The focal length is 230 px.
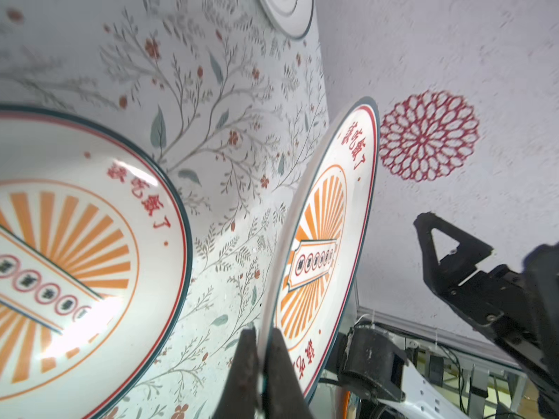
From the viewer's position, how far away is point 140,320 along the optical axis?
0.573 feet

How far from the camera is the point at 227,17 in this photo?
24.8 cm

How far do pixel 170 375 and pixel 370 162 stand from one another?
0.802 ft

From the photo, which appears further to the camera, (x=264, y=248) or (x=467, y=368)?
(x=467, y=368)

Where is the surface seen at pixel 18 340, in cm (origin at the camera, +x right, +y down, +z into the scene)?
(-14.6, 6.9, 11.9)

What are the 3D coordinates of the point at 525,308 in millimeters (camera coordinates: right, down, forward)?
(199, 75, 209)

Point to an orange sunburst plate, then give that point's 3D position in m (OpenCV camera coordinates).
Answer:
(322, 235), at (0.026, 0.016, 0.152)

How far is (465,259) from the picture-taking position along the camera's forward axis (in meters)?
0.253

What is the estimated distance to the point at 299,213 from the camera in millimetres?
84

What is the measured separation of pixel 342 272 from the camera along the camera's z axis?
0.209m

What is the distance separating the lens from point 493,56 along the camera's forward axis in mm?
412

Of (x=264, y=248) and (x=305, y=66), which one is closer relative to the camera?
(x=264, y=248)

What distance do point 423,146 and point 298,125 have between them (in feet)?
0.967

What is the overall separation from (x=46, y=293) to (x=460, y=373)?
0.896 m

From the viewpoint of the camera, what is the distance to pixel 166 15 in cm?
18.9

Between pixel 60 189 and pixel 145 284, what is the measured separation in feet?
0.280

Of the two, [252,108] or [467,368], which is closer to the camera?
[252,108]

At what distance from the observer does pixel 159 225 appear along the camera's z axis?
0.599 ft
